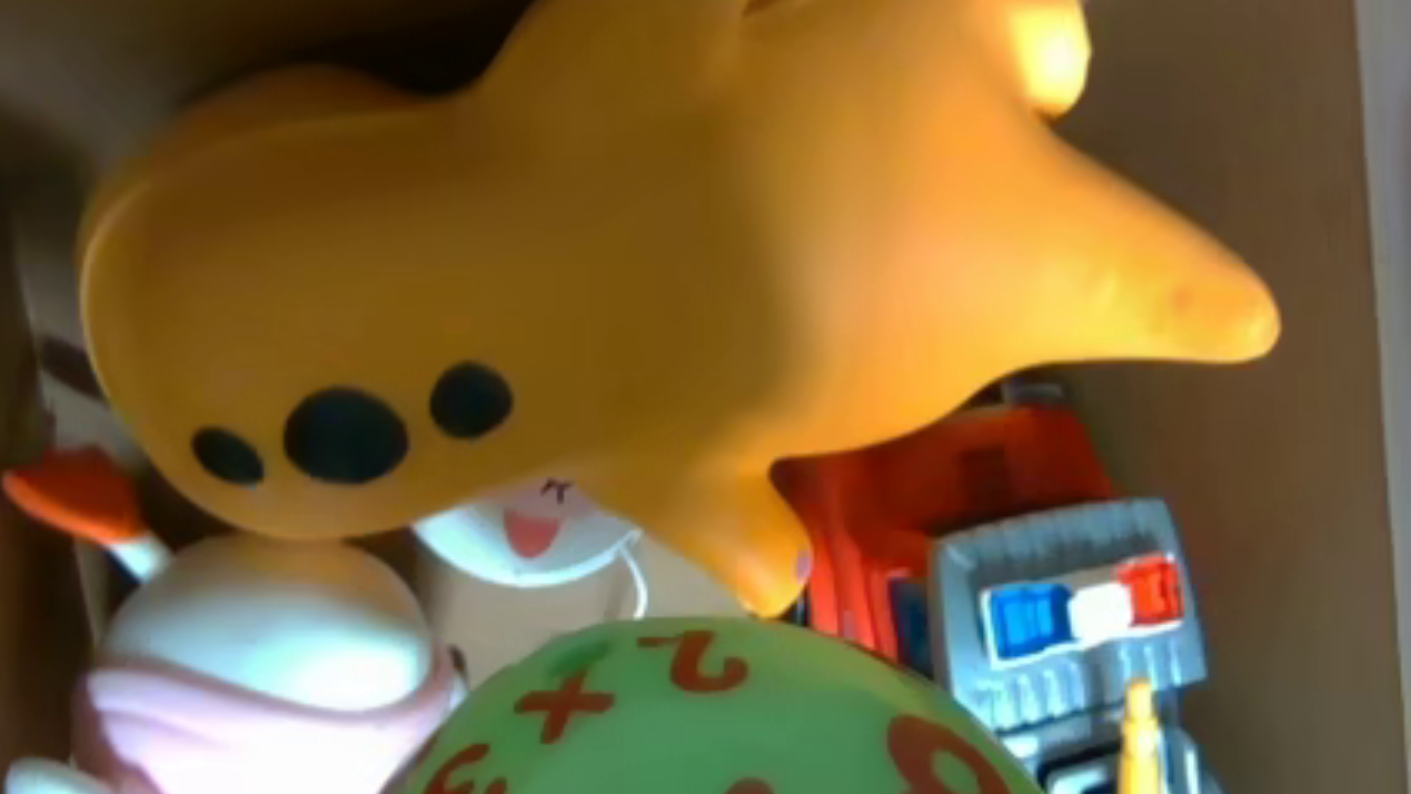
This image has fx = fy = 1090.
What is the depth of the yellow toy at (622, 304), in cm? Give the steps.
Actual size ≈ 11.9 cm
Edges: (170, 476), (1056, 140)
Apparent size = √((1056 - 170)² + (476 - 140)²) = 948 px
Depth = focal length × actual size / apparent size = 1090 × 11.9 / 948 = 13.7 cm
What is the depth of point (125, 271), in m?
0.12
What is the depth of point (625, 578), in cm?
20.5
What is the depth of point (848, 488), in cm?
17.0
